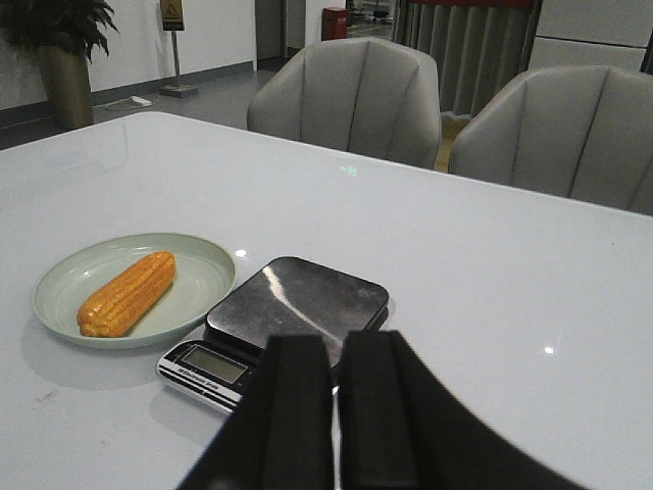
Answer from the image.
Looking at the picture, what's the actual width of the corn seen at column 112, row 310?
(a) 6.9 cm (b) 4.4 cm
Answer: (b) 4.4 cm
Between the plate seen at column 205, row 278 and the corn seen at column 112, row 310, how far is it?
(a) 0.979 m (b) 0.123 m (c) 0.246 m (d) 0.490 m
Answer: (b) 0.123 m
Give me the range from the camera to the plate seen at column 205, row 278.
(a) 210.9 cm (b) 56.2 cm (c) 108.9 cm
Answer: (b) 56.2 cm
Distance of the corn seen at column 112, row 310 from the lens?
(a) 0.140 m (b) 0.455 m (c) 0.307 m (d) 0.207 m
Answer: (b) 0.455 m
